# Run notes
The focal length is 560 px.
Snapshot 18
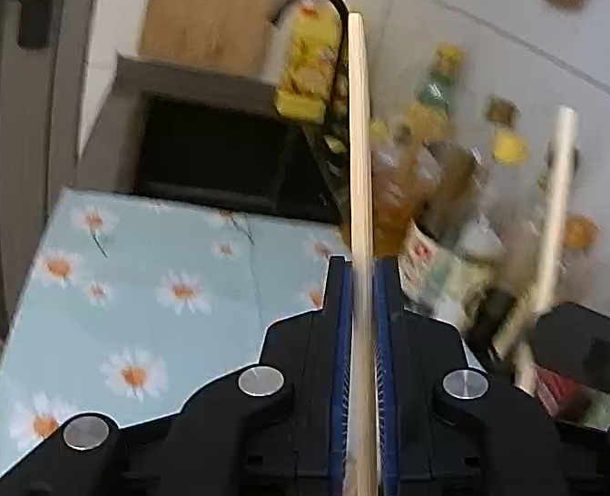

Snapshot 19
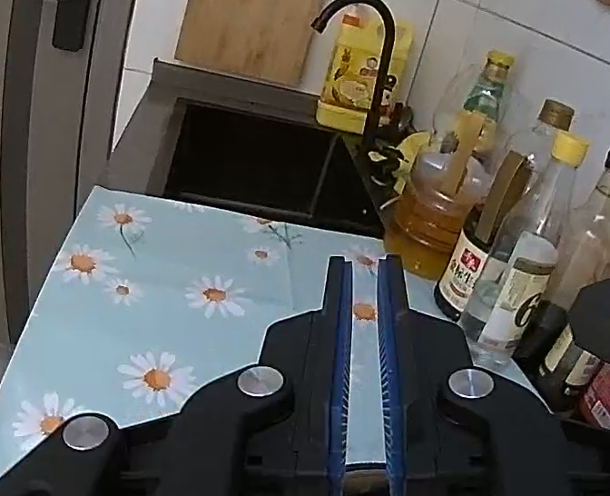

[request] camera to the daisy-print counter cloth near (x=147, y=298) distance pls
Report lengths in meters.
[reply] about 0.517 metres
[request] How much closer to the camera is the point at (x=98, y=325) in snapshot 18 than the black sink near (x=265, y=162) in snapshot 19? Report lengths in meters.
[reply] 0.586 metres
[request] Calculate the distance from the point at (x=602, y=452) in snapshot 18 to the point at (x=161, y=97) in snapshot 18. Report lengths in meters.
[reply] about 1.055 metres
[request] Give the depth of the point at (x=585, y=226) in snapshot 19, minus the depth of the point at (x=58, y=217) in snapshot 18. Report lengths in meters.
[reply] -0.144 metres
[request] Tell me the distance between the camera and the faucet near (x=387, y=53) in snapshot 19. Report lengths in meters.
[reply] about 0.933 metres
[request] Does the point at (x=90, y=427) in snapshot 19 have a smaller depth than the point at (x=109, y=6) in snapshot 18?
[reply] yes
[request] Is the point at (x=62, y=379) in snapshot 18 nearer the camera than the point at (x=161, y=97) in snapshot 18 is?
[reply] yes
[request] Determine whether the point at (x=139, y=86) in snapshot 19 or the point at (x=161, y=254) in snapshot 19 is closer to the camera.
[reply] the point at (x=161, y=254) in snapshot 19
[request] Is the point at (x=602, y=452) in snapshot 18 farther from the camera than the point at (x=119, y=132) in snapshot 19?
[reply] no
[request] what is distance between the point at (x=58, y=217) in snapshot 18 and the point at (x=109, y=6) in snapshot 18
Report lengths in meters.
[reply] about 0.581 metres
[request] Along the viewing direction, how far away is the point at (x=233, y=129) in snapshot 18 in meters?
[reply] about 1.092 metres
